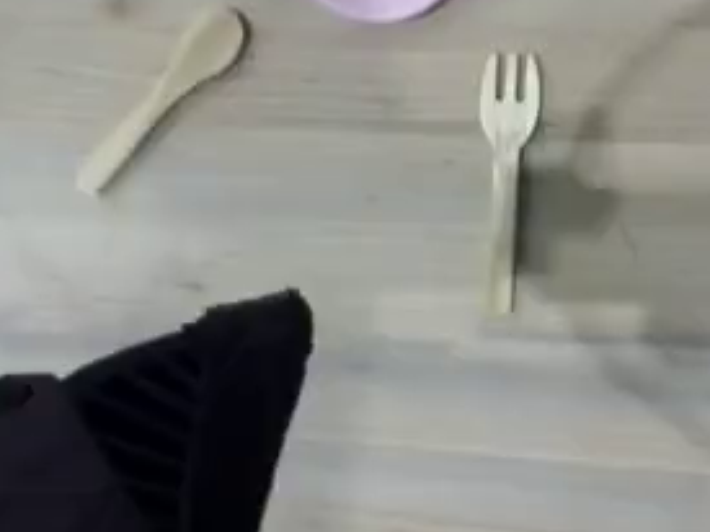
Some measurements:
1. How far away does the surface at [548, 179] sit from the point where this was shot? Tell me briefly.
The surface at [548, 179] appears at a camera distance of 0.395 m.
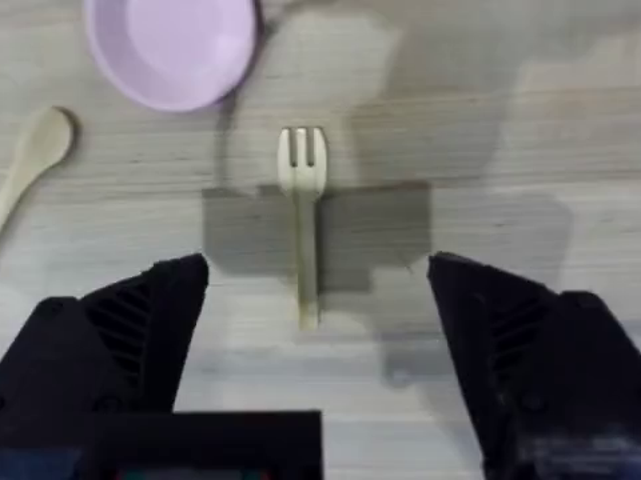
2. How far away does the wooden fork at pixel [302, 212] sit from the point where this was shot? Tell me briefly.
The wooden fork at pixel [302, 212] appears at a camera distance of 0.257 m.
